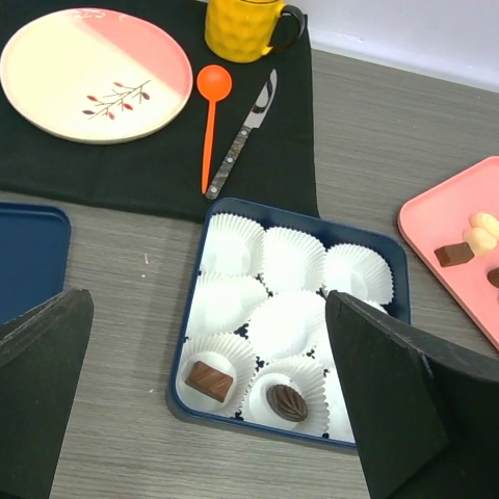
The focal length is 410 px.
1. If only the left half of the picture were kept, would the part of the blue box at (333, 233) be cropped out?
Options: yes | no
yes
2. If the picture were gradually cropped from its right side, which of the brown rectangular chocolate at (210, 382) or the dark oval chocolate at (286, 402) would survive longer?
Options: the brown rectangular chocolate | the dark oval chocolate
the brown rectangular chocolate
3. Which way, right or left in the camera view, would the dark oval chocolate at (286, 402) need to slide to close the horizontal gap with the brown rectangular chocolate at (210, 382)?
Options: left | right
left
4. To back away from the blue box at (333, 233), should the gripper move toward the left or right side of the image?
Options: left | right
left
